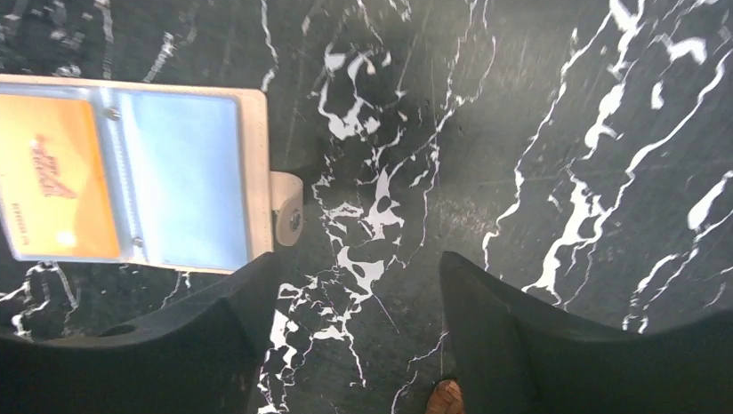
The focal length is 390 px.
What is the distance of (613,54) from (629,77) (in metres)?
0.01

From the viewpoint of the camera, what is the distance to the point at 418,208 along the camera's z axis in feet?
0.66

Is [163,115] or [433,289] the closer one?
[163,115]

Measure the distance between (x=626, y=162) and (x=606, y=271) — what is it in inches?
2.40

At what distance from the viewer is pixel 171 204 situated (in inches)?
8.06

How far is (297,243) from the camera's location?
21.4 centimetres

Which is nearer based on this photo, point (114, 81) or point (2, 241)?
point (114, 81)

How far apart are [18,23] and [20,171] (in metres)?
0.07

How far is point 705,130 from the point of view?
0.578 ft

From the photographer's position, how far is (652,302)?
212mm

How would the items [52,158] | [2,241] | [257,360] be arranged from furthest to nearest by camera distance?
[2,241]
[52,158]
[257,360]

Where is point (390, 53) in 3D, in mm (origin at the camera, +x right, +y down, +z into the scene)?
(11, -69, 174)

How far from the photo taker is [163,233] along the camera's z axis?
0.21 meters

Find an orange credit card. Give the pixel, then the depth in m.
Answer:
(49, 180), 0.192 m

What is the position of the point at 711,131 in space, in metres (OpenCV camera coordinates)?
(0.158, -0.034, 0.177)

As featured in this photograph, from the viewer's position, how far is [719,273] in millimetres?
203

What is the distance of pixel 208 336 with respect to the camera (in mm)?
78

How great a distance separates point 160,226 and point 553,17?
0.715 feet
